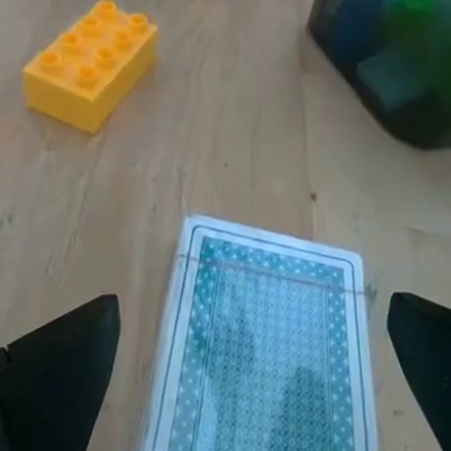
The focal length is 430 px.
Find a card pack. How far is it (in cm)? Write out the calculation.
Position in the image: (269, 347)
Edge pixels: (161, 343), (369, 343)
Apparent size = 369 − 161 = 208 px
Physical size ≈ 7.4 cm
Distance from the camera = focal length × physical size ÷ apparent size = 430 × 7.4 ÷ 208 = 15.3 cm
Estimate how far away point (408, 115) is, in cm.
22.0
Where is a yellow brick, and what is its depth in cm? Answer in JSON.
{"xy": [92, 64], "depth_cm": 17.7}
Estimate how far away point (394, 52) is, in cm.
21.4
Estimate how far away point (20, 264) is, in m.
0.142
